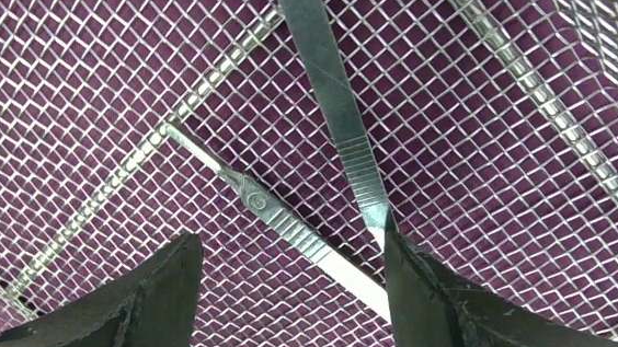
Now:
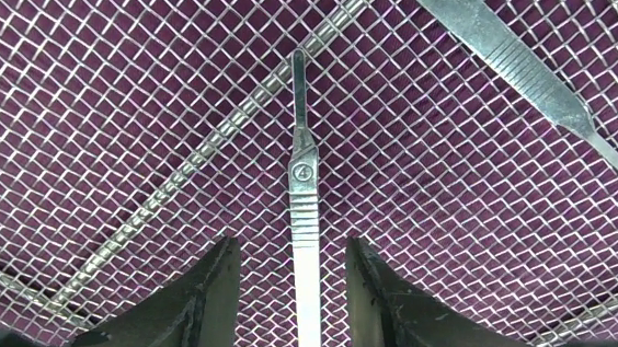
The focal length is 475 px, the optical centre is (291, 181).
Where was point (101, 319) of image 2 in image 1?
[41, 316]
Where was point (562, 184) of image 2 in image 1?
hidden
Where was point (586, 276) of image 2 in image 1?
out of view
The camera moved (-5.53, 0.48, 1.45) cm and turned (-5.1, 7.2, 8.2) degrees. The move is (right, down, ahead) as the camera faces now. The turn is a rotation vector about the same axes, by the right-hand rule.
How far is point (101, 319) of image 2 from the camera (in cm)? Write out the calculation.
Same point in image 1: (41, 316)
Lens distortion: small
Without the rotation = (41, 316) rotated by (5.1, -7.2, -8.2) degrees = (-12, 320)
Shift in x = -12 - 101 = -113 px
Pixels from centre = -12 - 291 = -303 px
Depth = (focal length * move right - pixels from centre * move ahead) / shift = (475 * (-5.53) - (-303) * 1.45) / (-113) = (-2626.75 - (-439.35)) / (-113) = -2187.4 / (-113) = 19.4 cm
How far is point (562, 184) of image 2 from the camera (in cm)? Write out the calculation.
Same point in image 1: hidden, so can't triangulate
Depth by eye ~ 15.5 cm
